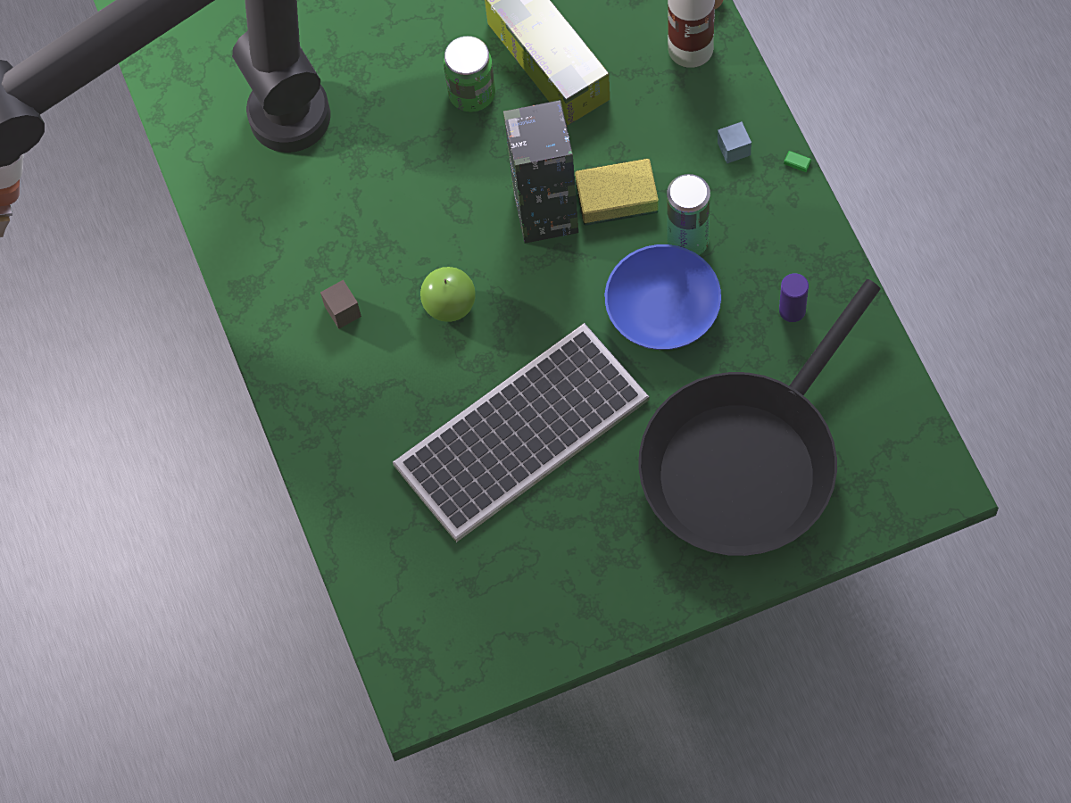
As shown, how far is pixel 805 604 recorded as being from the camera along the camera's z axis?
359.8 centimetres

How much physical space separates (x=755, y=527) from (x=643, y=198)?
0.458m

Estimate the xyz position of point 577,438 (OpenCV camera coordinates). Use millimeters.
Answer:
(51, 46, 3049)

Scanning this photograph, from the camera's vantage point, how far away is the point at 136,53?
3.323m

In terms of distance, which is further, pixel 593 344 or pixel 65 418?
pixel 65 418

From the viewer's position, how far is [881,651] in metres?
3.564

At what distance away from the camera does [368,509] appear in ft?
9.988

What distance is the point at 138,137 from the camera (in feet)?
13.015

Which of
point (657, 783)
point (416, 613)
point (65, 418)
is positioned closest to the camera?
point (416, 613)

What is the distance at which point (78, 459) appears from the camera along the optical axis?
3.748 m

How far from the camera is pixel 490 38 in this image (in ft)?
10.839

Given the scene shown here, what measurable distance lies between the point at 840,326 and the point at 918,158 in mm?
915

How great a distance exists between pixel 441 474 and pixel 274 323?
1.012ft

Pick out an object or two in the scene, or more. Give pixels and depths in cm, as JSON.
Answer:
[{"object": "block", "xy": [734, 142], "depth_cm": 318.5}, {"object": "keyboard", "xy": [520, 432], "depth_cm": 305.7}]

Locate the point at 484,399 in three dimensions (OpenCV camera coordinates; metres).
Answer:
(-0.064, -0.003, 3.080)

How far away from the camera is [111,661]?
142.45 inches

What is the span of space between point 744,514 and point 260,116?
828 millimetres

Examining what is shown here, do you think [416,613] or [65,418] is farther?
[65,418]
